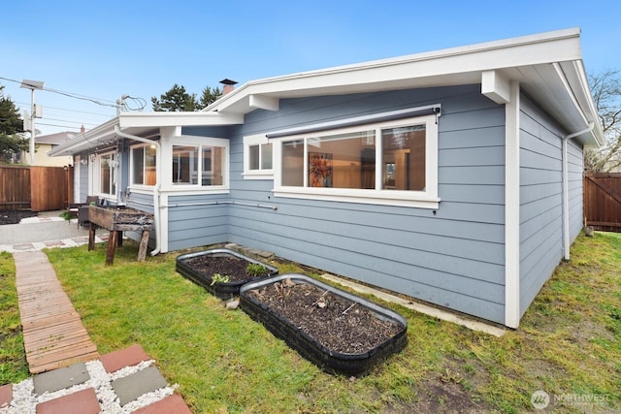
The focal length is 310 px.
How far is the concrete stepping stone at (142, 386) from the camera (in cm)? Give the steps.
Edges: (115, 394), (161, 373)
Actual size ≈ 33.7 cm
Apparent size = √((161 − 115)² + (394 − 373)²) = 51 px
Distance from the camera = focal length × actual size ÷ apparent size = 310 × 33.7 ÷ 51 = 204.8 cm
